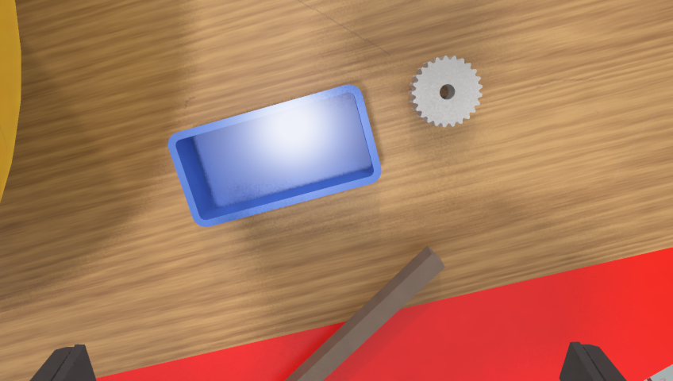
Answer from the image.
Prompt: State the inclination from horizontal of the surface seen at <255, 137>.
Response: 0°

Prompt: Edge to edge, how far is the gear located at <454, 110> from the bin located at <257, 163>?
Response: 0.7 inches

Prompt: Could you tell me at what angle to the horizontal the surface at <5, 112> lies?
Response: 72°

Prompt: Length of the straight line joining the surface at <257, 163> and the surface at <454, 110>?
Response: 3.3 inches

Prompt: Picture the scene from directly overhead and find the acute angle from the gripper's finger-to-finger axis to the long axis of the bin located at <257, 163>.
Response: 16°

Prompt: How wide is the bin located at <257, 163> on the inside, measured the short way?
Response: 1.3 inches

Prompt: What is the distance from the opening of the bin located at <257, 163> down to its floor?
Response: 0.7 inches

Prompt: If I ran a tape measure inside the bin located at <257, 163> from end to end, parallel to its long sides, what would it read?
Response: 2.8 inches

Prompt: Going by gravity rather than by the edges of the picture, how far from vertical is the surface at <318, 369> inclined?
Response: 90°

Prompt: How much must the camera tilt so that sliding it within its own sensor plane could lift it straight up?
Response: 78°

